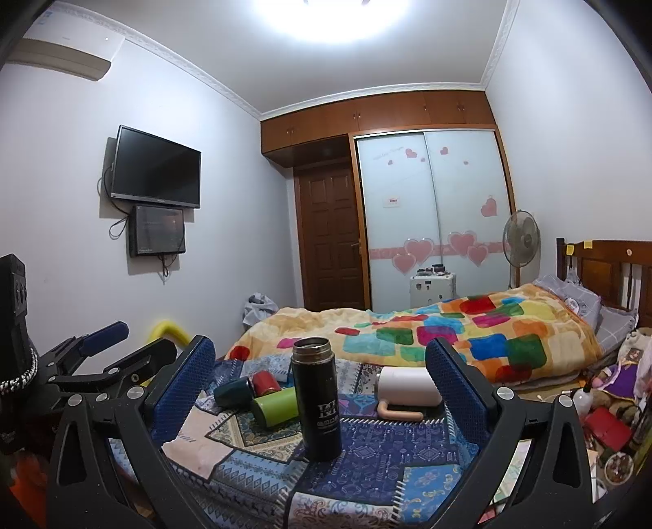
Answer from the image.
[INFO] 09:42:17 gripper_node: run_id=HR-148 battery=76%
Distance of the black cup at (318,393) from the lens? Round it. Spell it out. -> thirty-two centimetres
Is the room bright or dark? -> Bright
The red cup at (265,383) is it farther from camera than the green cup at (275,407)? (Y/N) -> Y
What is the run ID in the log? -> The run ID is HR-148.
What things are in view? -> Bed, flask, cups, TV, fan, wardrobe, door, air conditioner
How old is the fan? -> Can't tell from the photo
